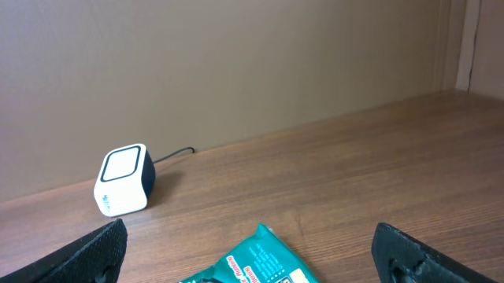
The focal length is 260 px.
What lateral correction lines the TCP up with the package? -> Right 0.5 in
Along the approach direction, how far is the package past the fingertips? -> Roughly 4.7 in
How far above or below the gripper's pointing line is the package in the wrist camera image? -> Down 6.2 in
